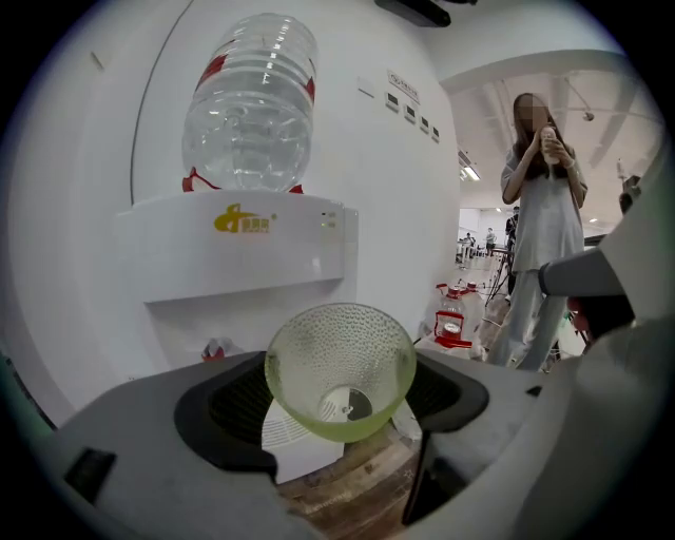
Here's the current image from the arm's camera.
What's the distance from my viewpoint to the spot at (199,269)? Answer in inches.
~5.2 in
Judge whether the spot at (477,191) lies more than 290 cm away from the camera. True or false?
true
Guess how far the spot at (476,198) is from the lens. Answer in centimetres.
~426.7 cm
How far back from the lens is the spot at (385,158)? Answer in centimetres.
~58.4 cm
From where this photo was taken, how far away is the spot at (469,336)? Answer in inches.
~33.6 in
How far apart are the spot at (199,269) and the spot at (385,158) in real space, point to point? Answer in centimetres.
~74.3 cm
